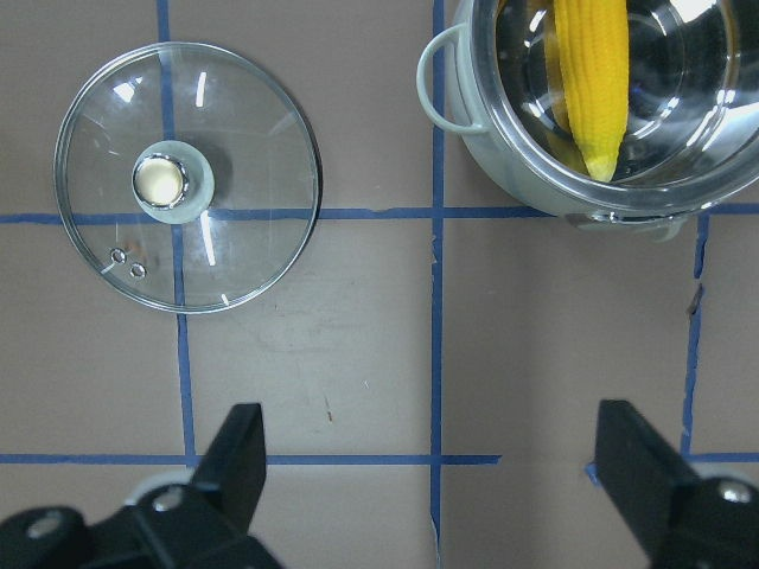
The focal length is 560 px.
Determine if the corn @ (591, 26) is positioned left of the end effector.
No

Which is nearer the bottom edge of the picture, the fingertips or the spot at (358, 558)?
The spot at (358, 558) is closer to the bottom edge than the fingertips.

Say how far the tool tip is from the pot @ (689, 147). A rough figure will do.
37 centimetres, roughly.

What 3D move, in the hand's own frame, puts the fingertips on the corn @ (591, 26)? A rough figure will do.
Go 12 centimetres to the right, 17 centimetres up and 27 centimetres forward.

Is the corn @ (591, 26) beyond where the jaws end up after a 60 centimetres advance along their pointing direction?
No

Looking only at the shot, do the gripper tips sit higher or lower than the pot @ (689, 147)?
The gripper tips are lower in the shot.

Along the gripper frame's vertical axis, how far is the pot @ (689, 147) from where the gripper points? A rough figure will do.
For the arm to point straight at the pot @ (689, 147), its up/down shift in the gripper's frame is 8 centimetres up.

